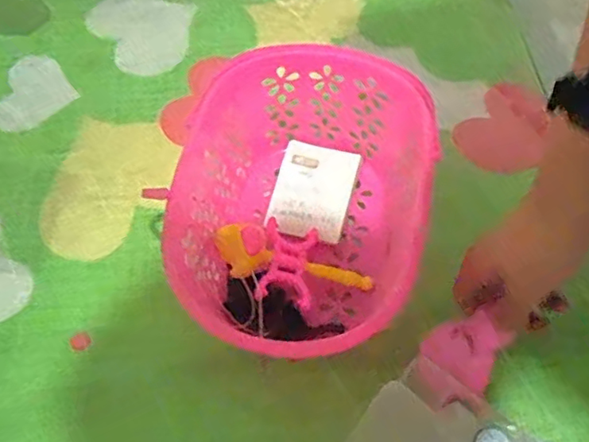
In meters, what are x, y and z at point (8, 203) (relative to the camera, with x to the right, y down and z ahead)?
(-0.271, -0.017, 0.563)

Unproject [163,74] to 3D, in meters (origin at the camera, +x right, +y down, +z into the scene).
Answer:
(-0.147, -0.164, 0.664)

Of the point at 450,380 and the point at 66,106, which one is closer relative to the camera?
the point at 450,380

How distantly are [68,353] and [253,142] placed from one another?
24.4cm

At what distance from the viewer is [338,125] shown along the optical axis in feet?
1.846

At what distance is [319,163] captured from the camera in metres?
0.572

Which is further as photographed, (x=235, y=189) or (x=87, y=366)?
(x=235, y=189)

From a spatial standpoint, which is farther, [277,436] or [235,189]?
[235,189]

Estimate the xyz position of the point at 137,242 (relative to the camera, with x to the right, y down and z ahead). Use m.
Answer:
(-0.146, 0.020, 0.554)

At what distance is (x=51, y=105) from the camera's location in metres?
0.624

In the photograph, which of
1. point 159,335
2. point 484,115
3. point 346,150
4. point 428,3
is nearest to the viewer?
point 159,335

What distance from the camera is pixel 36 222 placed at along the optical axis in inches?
21.71

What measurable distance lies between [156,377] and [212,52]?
1.236ft

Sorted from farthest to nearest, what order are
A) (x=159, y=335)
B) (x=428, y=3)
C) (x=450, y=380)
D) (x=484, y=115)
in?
(x=428, y=3) > (x=484, y=115) > (x=159, y=335) > (x=450, y=380)

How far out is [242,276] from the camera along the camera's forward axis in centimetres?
48.9

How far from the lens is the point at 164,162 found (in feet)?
1.965

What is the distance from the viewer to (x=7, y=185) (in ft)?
1.870

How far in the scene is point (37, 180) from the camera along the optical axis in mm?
572

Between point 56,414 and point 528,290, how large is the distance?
0.374 metres

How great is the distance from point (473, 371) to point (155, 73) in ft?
1.489

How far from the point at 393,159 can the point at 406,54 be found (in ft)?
0.635

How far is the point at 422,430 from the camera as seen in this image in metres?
0.456

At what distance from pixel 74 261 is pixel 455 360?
34.5 cm
